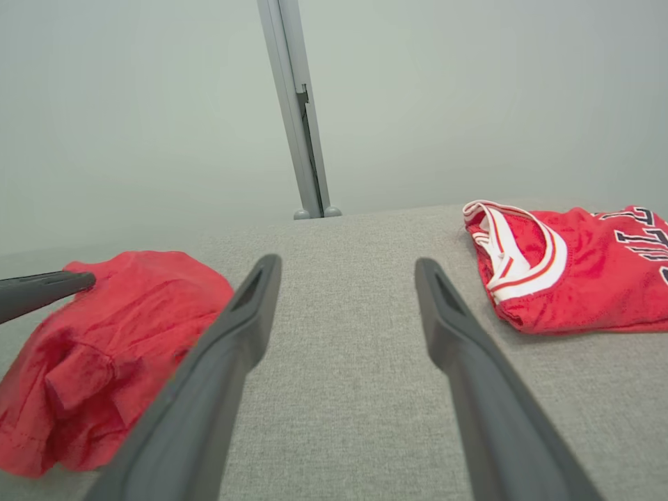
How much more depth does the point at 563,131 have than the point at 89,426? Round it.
Around 43 centimeters.
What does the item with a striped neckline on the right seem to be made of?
It seems to be made of soft fabric.
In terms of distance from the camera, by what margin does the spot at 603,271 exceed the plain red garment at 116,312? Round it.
Around 4 centimeters.
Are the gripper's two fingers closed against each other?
No, they are apart.
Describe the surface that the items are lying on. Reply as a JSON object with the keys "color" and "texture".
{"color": "grey", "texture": "woven, fabric-like"}
